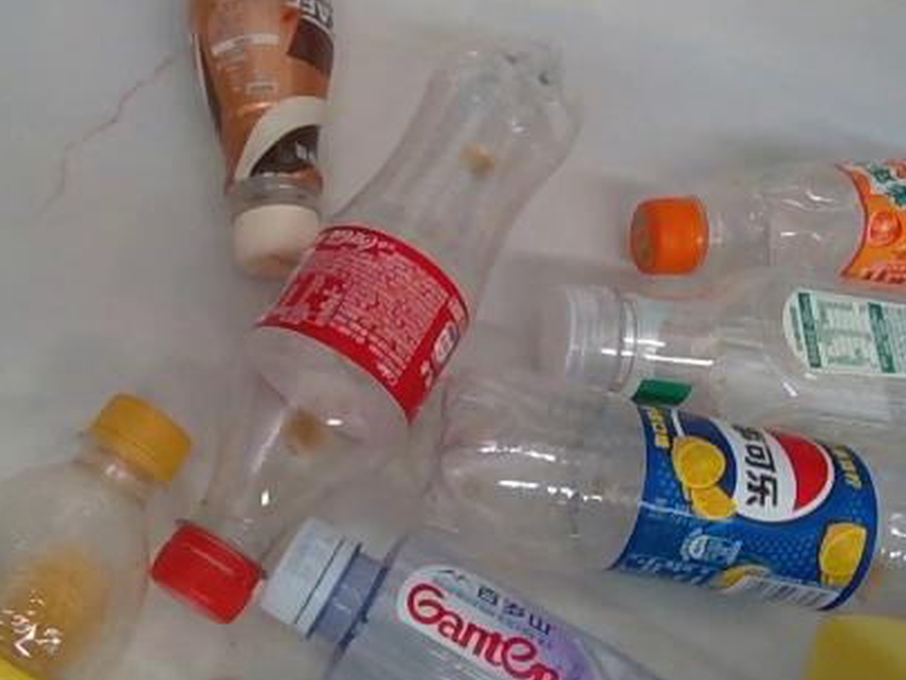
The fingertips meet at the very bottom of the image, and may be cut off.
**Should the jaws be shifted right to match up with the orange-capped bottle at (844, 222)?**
Yes

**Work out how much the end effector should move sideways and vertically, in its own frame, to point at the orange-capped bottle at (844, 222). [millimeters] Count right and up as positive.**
(180, -31)

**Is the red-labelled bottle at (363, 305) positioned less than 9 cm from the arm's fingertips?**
No

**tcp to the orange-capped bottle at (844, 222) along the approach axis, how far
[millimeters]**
244

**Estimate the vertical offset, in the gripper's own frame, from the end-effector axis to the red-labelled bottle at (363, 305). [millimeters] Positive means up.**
-38

